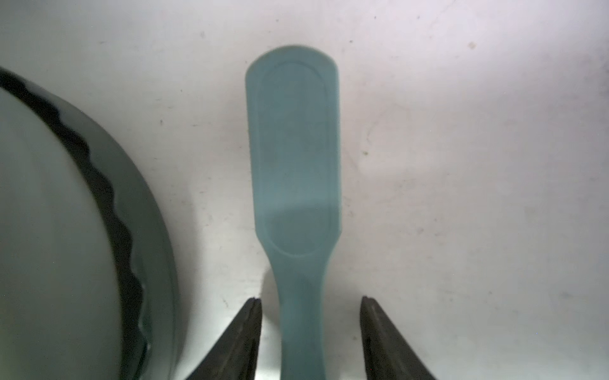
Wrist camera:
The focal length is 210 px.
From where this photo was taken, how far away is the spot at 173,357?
96 mm
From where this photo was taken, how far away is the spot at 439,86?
93 mm
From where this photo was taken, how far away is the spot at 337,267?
96 mm
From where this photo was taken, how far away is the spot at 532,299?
89 mm
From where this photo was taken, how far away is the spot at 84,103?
106 mm
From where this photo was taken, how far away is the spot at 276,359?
99 mm
